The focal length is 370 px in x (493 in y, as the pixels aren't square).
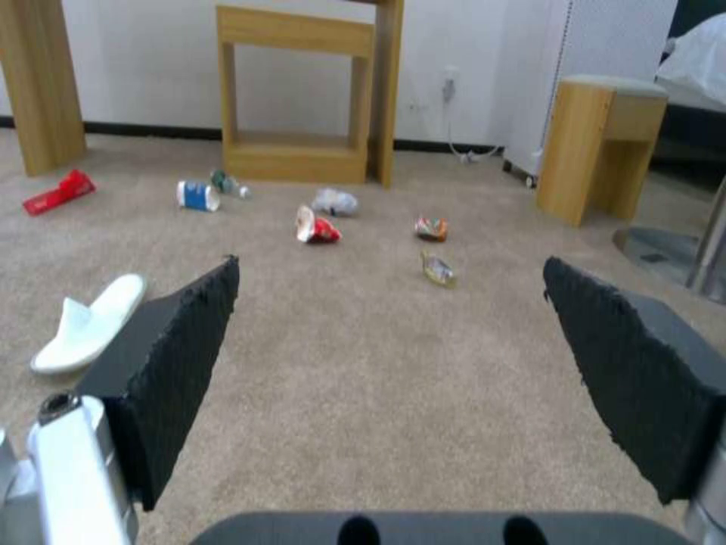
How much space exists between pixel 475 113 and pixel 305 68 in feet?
3.371

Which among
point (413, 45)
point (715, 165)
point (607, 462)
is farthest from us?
point (715, 165)

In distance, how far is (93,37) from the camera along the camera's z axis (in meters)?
1.703

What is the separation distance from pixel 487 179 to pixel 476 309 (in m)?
1.100

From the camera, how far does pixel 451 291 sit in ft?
3.033

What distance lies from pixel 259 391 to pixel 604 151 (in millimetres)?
1634

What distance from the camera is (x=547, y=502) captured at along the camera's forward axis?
50.3 centimetres

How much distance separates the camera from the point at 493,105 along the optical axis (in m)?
2.173

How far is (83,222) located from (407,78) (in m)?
1.637

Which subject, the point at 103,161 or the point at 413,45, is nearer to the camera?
the point at 103,161

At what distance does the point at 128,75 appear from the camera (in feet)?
5.817

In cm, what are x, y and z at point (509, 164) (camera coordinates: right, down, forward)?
(81.4, -45.0, 199.3)

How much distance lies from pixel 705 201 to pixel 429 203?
1.654 metres

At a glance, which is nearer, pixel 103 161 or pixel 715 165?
pixel 103 161

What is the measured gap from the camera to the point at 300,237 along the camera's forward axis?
1.068 meters

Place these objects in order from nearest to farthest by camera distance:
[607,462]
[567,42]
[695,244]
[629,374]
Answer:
[629,374] → [607,462] → [695,244] → [567,42]

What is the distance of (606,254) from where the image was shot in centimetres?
121.5

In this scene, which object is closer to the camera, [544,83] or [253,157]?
[253,157]

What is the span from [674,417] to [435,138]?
7.279 ft

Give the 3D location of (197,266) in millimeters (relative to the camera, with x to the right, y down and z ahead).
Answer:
(-422, -10, 908)

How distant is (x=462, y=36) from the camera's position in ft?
6.645

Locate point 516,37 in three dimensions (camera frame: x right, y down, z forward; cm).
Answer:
(89.2, -102.7, 207.4)

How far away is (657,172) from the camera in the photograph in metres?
2.394
